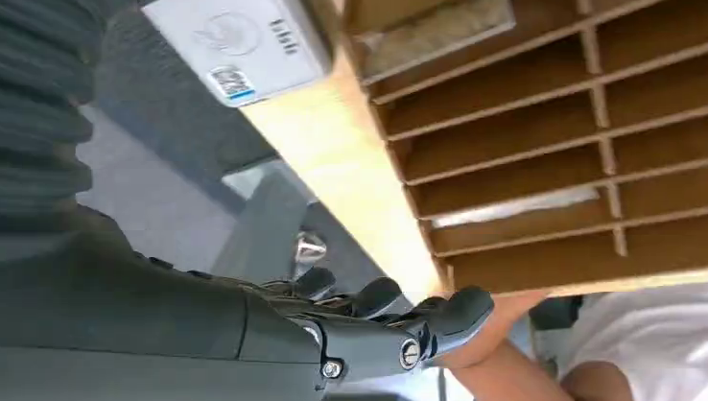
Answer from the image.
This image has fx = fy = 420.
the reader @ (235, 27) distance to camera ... 24.1 centimeters
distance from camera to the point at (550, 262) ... 24.0 centimeters
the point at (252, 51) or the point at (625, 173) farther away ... the point at (252, 51)
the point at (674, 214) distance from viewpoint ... 19.7 centimeters
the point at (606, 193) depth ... 21.7 centimeters
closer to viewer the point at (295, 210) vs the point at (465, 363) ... the point at (465, 363)
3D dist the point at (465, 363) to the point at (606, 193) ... 44.2 centimeters
